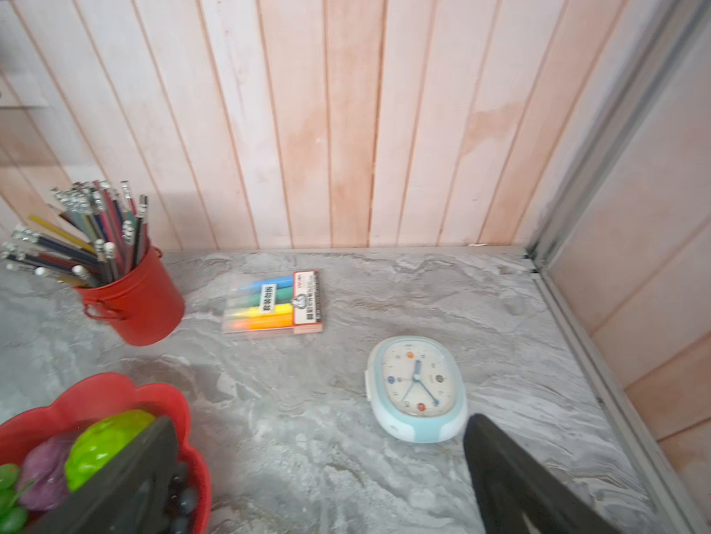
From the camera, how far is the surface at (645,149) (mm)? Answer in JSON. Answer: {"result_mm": 388}
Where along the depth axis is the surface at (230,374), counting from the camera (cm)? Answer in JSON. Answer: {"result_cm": 35.4}
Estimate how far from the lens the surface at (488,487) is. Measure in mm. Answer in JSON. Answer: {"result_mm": 90}
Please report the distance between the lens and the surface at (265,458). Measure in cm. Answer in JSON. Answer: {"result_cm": 30.0}
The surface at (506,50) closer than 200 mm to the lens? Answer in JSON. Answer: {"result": false}
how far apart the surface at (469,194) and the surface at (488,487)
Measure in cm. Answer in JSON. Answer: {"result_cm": 44.6}
